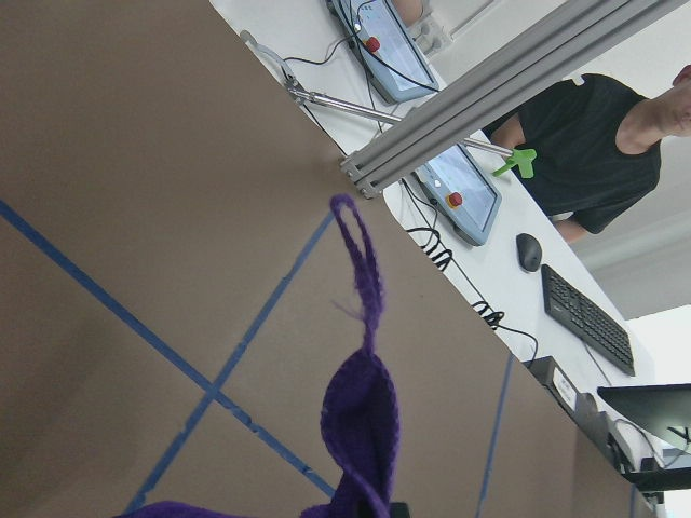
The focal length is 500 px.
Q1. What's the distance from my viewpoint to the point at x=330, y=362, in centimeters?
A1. 58.9 cm

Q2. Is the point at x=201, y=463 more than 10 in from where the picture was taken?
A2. yes

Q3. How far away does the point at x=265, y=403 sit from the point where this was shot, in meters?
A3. 0.513 m

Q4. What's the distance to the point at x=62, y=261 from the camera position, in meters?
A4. 0.431 m

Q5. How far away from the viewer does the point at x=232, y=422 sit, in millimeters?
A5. 482 mm

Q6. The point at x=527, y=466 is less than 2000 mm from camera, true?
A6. yes

